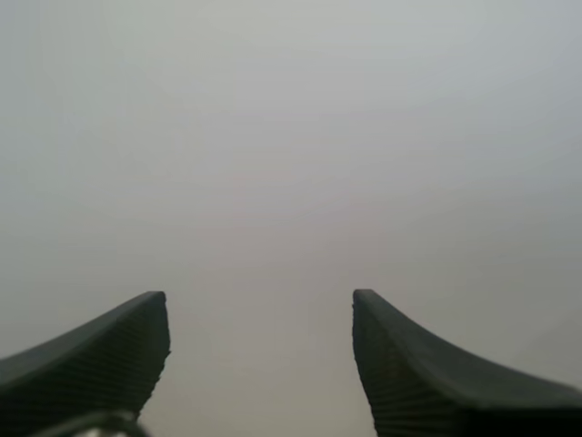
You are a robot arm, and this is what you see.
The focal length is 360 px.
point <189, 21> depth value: 328 mm
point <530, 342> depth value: 403 mm
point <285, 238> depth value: 370 mm
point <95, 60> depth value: 335 mm
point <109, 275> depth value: 378 mm
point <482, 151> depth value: 353 mm
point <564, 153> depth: 355 mm
